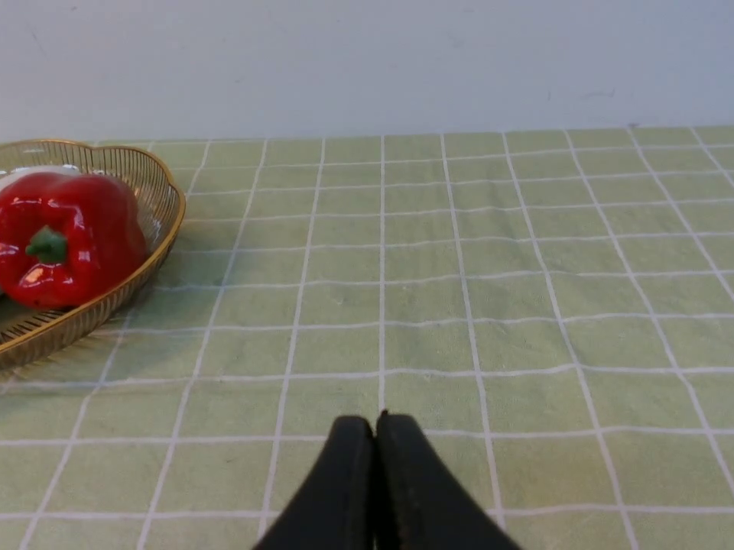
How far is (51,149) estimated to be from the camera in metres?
0.492

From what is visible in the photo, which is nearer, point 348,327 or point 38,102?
point 348,327

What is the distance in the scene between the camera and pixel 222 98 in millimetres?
553

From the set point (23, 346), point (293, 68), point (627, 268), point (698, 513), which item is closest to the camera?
point (698, 513)

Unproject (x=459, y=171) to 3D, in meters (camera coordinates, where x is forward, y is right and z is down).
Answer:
(0.507, 0.067, -0.075)

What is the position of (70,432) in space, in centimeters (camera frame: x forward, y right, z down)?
(31.6, -13.6, 7.3)

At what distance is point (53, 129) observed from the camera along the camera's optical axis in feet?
1.909

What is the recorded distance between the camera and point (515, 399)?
32.3 centimetres

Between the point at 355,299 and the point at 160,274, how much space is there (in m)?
0.123

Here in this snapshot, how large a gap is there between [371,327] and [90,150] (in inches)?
9.96

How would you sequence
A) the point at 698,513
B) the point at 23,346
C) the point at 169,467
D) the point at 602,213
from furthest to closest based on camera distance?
1. the point at 602,213
2. the point at 23,346
3. the point at 169,467
4. the point at 698,513

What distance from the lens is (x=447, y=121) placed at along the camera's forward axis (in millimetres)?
556

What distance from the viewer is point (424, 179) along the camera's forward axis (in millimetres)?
501

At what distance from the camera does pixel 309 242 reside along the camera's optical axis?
17.31 inches

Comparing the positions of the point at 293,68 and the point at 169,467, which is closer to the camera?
the point at 169,467

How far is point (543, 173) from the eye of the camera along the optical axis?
1.638 ft

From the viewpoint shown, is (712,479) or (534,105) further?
(534,105)

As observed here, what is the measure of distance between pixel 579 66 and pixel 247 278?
30.0 cm

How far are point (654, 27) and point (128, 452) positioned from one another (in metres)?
0.448

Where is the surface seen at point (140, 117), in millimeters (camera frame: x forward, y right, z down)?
(568, -186, -129)

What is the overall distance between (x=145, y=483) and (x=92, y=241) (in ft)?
0.430

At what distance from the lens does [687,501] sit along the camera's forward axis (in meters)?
0.277

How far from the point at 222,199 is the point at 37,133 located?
8.28 inches
